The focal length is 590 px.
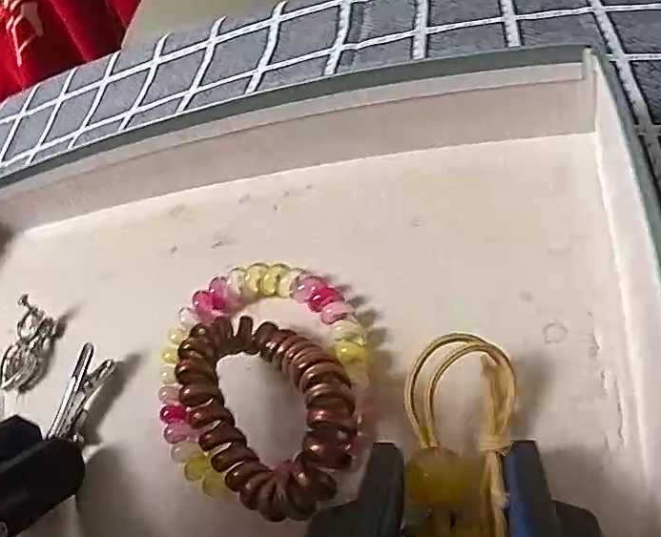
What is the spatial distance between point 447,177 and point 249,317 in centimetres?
7.5

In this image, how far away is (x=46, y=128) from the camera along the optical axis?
1.099ft

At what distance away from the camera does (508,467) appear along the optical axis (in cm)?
10.6

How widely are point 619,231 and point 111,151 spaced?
181mm

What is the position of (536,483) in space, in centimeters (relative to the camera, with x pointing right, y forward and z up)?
(3.6, 9.5, -3.8)

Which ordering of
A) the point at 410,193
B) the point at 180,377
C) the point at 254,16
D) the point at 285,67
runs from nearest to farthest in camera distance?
the point at 180,377 < the point at 410,193 < the point at 285,67 < the point at 254,16

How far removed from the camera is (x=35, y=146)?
1.074 ft

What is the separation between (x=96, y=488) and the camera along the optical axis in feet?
0.53

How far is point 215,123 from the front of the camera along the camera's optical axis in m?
0.20

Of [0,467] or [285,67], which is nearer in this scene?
[0,467]

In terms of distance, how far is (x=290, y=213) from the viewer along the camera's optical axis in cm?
19.6

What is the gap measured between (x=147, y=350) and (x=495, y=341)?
109mm

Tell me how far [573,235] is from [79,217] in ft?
0.66

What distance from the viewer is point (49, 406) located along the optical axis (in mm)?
187

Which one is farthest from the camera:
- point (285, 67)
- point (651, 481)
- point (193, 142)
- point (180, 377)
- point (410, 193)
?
point (285, 67)

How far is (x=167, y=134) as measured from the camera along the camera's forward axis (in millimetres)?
204

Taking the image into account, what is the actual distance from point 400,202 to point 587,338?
7.3 centimetres

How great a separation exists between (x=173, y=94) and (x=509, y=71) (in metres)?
0.19

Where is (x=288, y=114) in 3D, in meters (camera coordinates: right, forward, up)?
(-0.015, 0.190, 0.050)

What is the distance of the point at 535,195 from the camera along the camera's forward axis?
16.6 centimetres

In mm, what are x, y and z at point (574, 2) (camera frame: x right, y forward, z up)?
(103, 226, 122)

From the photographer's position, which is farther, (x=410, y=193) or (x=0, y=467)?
(x=410, y=193)
